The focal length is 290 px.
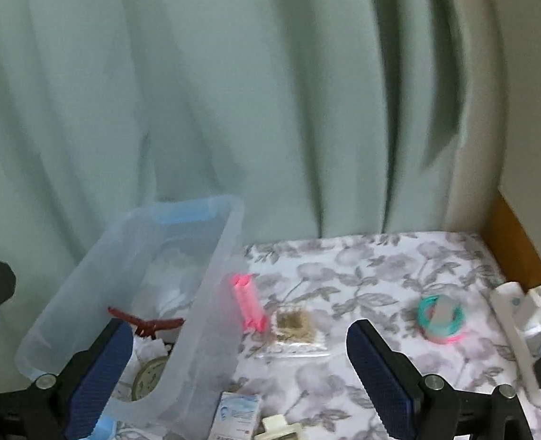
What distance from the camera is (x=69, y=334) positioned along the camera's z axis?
0.275m

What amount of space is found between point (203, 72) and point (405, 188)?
347 mm

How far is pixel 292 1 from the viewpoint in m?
0.304

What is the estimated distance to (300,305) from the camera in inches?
16.49

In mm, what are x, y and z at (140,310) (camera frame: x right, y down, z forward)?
(-217, 153, 439)

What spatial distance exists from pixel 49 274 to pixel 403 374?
1.656 ft

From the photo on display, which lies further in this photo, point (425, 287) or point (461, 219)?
point (461, 219)

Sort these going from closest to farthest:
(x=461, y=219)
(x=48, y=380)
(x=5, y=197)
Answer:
(x=48, y=380)
(x=5, y=197)
(x=461, y=219)

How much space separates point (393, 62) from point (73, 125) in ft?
1.534

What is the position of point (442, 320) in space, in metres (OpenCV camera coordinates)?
(0.224, 0.122, 0.309)

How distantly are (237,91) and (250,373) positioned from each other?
14.86 inches

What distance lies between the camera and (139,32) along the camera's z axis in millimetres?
319

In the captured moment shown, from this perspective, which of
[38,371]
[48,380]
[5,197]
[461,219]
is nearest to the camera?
[48,380]

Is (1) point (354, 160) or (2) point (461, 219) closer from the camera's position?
(1) point (354, 160)

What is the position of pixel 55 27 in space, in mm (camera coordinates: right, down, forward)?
(-300, -293, 267)

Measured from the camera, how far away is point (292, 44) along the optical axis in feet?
1.159

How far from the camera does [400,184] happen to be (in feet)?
1.402

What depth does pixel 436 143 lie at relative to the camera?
38.4 centimetres

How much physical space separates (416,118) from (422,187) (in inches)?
4.93

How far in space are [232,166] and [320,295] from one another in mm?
238

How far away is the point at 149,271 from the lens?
18.24 inches

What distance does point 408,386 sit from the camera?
0.068m

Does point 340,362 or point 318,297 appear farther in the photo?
point 318,297
